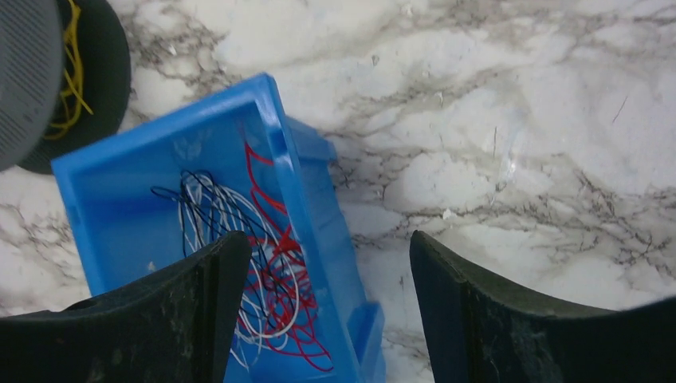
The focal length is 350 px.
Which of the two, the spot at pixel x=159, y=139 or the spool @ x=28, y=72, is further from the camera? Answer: spool @ x=28, y=72
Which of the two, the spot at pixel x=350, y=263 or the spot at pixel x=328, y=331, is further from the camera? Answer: spot at pixel x=350, y=263
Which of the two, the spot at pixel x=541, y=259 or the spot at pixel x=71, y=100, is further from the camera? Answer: spot at pixel x=71, y=100
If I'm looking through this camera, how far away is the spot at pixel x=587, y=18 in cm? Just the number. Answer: 23.9
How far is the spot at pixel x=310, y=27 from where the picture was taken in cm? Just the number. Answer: 28.3
